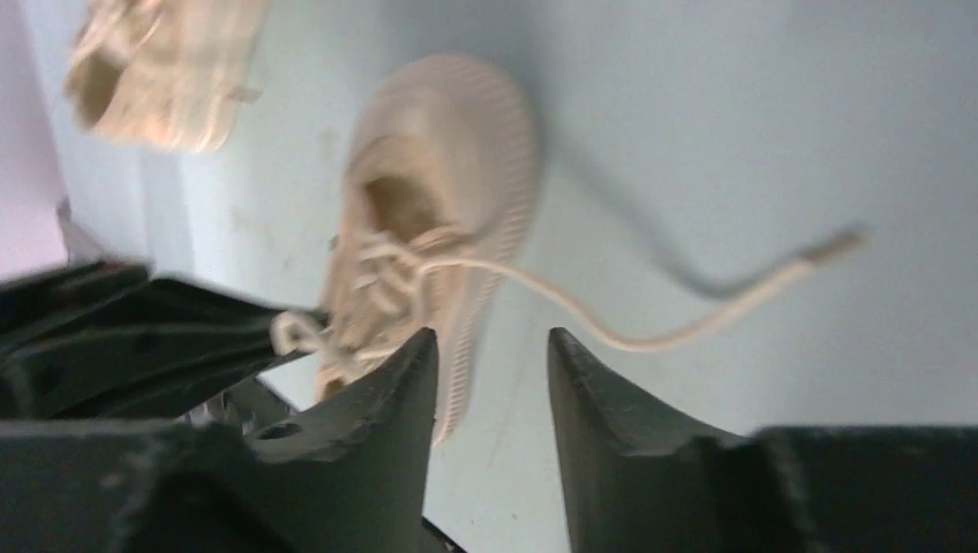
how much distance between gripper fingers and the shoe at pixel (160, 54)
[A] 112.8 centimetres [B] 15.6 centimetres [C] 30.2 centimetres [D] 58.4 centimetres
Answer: C
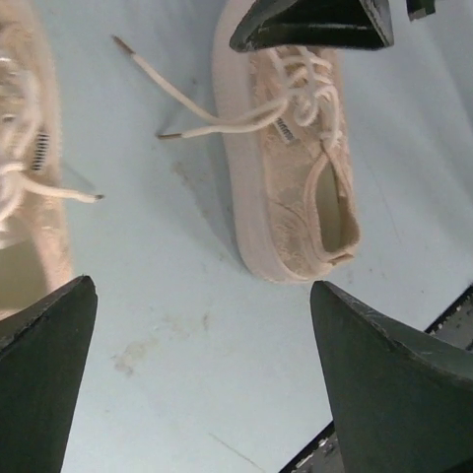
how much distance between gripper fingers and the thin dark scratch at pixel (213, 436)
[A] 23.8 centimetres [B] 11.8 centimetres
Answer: A
